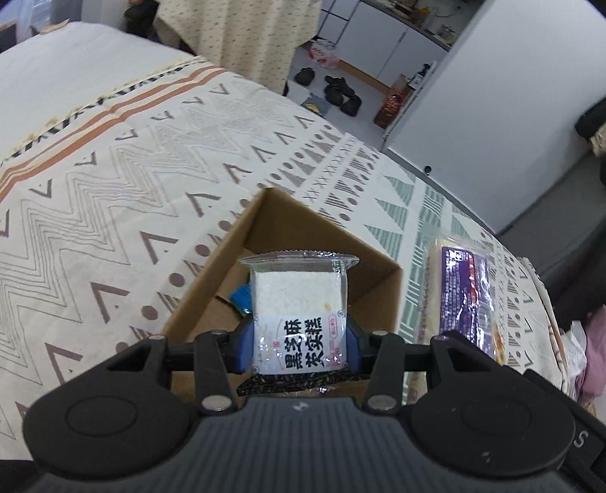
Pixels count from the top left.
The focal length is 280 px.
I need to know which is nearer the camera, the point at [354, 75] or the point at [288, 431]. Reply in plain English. Closer: the point at [288, 431]
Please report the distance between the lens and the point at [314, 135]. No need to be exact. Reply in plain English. Approximately 0.5 metres.
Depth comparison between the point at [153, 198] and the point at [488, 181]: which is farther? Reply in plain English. The point at [488, 181] is the more distant one.
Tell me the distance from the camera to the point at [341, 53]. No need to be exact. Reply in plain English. It's roughly 2.1 metres from the lens.
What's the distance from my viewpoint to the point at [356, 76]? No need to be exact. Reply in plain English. The depth is 2.1 metres.
